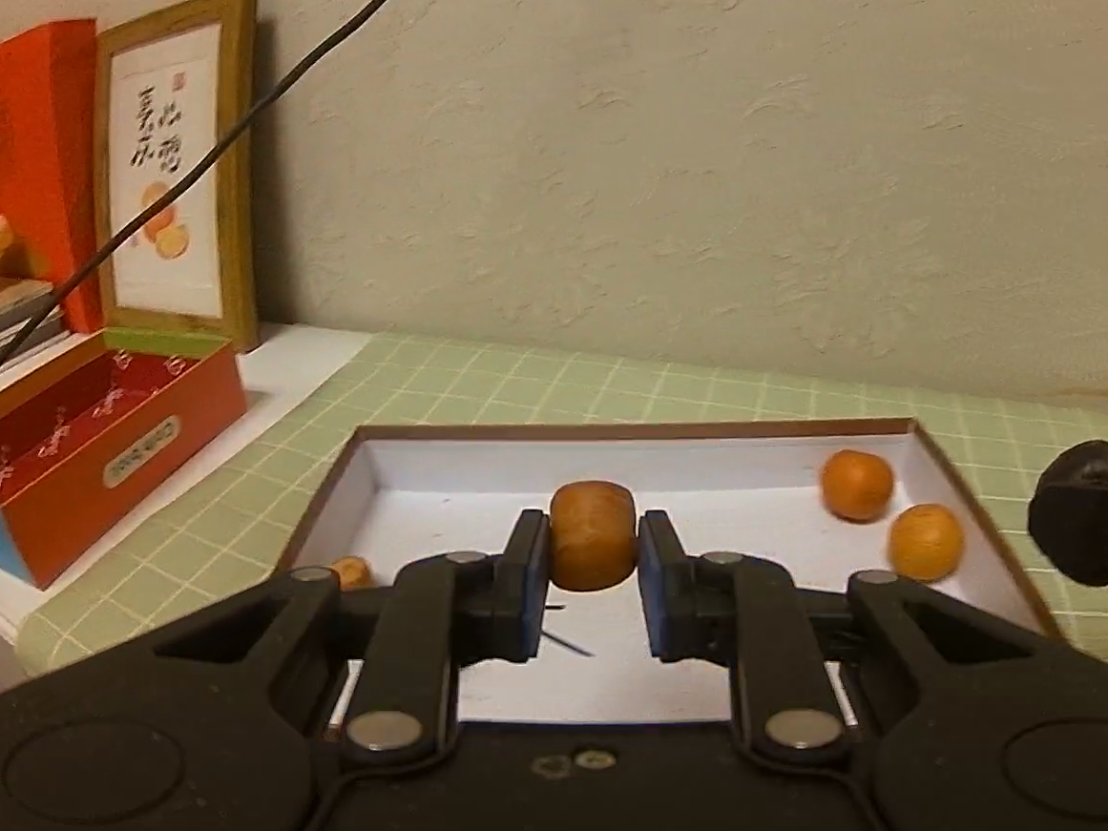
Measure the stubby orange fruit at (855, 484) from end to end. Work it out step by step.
Real span ≈ 3.7 cm
Endpoints: (847, 519), (864, 452)
Span in the image = √((864 − 847)² + (519 − 452)²) = 69 px
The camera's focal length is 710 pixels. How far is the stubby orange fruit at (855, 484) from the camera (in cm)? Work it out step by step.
Depth = focal length × real span / span in the image = 710 × 3.7 / 69 = 38.1 cm
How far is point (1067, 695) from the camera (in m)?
0.057
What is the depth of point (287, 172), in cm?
63.1
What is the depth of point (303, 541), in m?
0.311
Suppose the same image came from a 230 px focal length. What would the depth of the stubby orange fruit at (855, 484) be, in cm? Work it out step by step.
Depth = focal length × real span / span in the image = 230 × 3.7 / 69 = 12.3 cm
